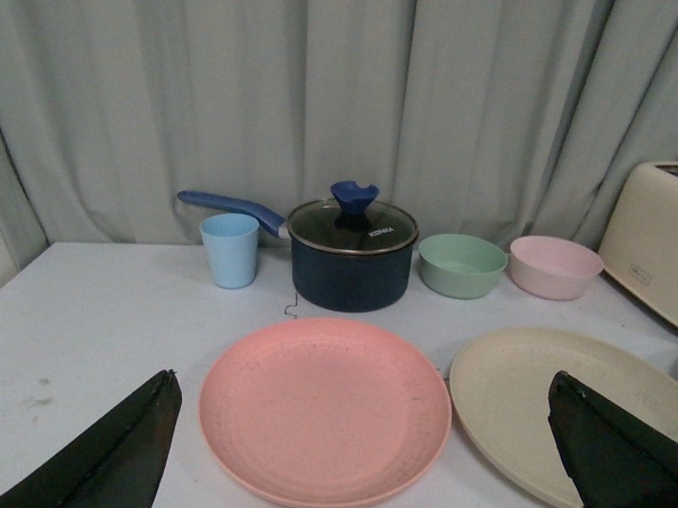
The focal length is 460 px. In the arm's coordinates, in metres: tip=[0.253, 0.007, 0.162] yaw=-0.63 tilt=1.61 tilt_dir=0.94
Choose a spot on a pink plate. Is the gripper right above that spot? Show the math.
Pink plate: at (324, 410)
Going straight down, the gripper lands: below the picture
Offset right in the picture ≈ 0.012 m
Offset up in the picture ≈ 0.246 m
Picture right, in the arm's axes = (cos(yaw), sin(yaw)) = (cos(-0.63), sin(-0.63)) = (0.808, -0.589)
Picture up, in the arm's axes = (-sin(yaw), cos(yaw)) = (0.589, 0.808)
Move = offset right * picture right + offset up * picture up = 0.012 * (0.808, -0.589) + 0.246 * (0.589, 0.808) = (0.155, 0.192) m
Goal = tip + move = (0.253, 0.007) + (0.155, 0.192) = (0.408, 0.199) m
Length of the move = sqrt(0.155^2 + 0.192^2) = 0.247 m
Lined up (within 0.02 m)? 0.247 >= 0.02, so no
